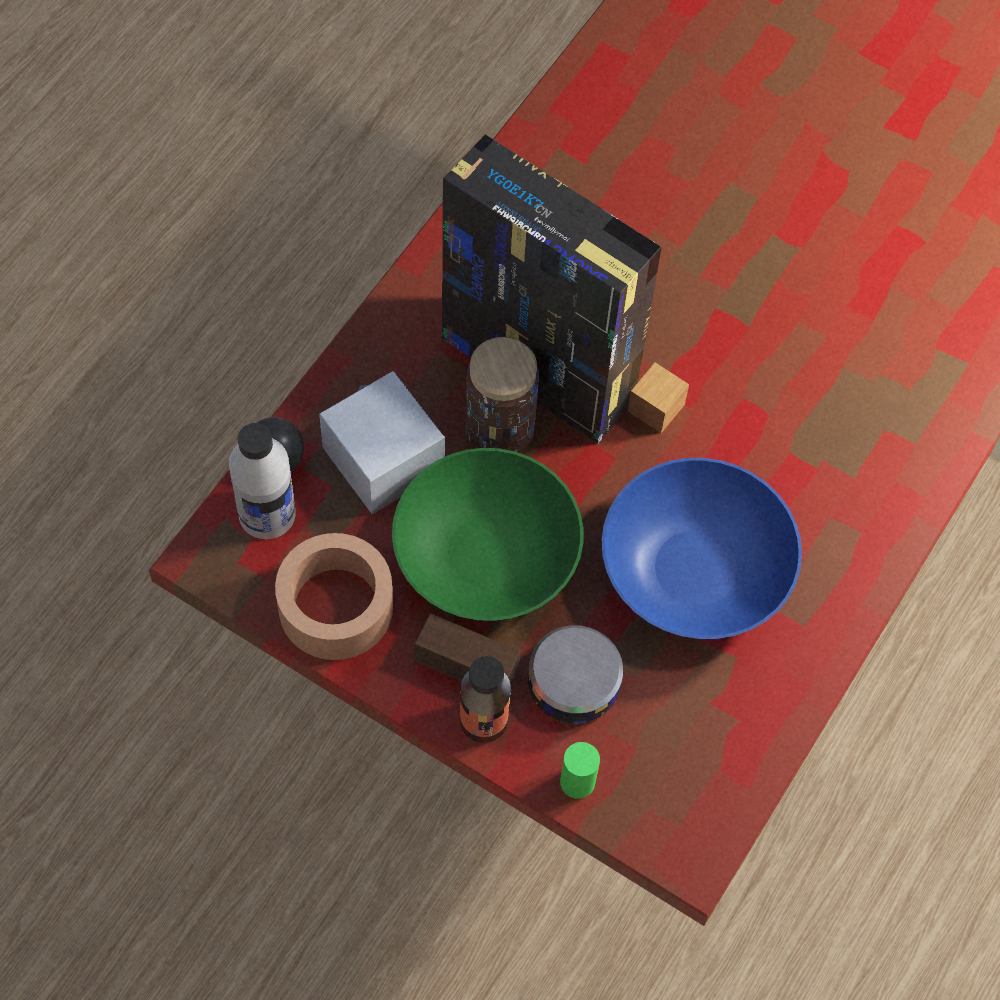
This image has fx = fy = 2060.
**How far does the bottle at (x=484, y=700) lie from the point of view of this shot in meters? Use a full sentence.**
The camera is separated from the bottle at (x=484, y=700) by 1.77 metres.

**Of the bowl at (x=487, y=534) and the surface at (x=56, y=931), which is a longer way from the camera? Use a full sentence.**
Ranking the bowl at (x=487, y=534) and the surface at (x=56, y=931) by depth, the farther comes out as the surface at (x=56, y=931).

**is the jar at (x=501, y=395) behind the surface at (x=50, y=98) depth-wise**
No.

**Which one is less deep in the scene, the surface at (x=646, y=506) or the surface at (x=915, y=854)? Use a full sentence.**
Of the surface at (x=646, y=506) and the surface at (x=915, y=854), the lower depth value goes to the surface at (x=646, y=506).

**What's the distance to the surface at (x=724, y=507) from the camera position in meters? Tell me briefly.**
The depth of the surface at (x=724, y=507) is 1.95 metres.

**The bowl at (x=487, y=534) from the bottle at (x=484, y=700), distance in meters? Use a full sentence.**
The bottle at (x=484, y=700) lies at a distance from the bowl at (x=487, y=534) of about 0.22 metres.

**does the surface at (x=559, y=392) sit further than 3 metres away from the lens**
No.

